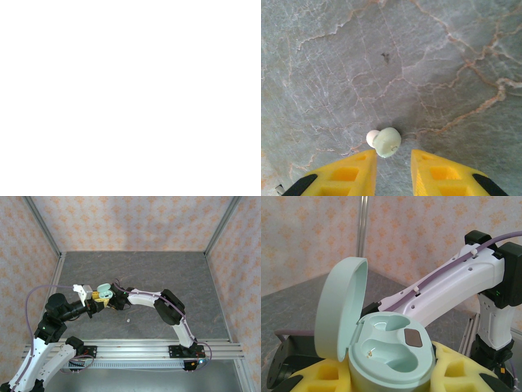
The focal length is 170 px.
When the pale mint charging case at (390, 356) and the spot at pixel (391, 211) are compared by camera distance, the farther is the spot at pixel (391, 211).
The z-distance from the camera to the spot at pixel (513, 378) is 20.3 inches.
The camera depth at the spot at pixel (314, 279) is 30.4 inches.
From the lens, the spot at pixel (363, 278) is about 3.9 inches away.
The picture puts the spot at pixel (329, 254) at a depth of 32.6 inches.
When the spot at pixel (513, 206) and the spot at pixel (369, 255) are compared by camera distance, the farther is the spot at pixel (369, 255).
As the crow flies, the pale mint charging case at (390, 356) to the spot at pixel (513, 206) is 29.6 inches.
